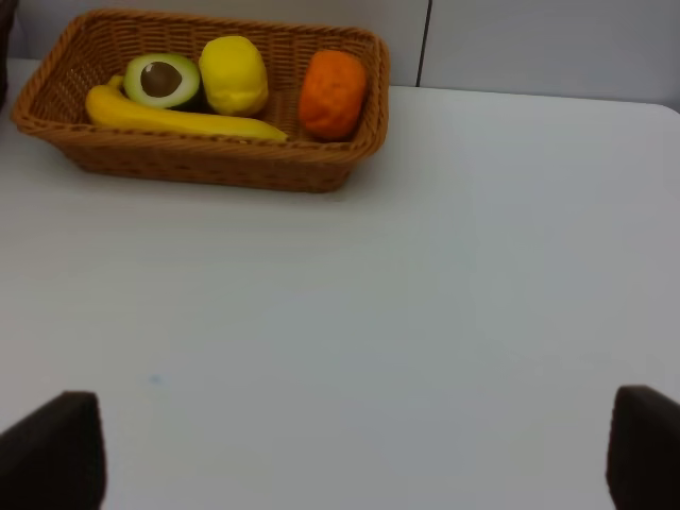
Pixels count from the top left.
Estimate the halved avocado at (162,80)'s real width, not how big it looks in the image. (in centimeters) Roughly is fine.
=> 7 centimeters
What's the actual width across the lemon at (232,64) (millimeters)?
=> 53 millimeters
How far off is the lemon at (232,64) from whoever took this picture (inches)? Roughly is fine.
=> 22 inches
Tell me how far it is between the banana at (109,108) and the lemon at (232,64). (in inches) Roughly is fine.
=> 4 inches
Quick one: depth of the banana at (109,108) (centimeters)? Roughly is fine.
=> 54 centimeters
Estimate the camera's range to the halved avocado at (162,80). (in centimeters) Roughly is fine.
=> 56 centimeters
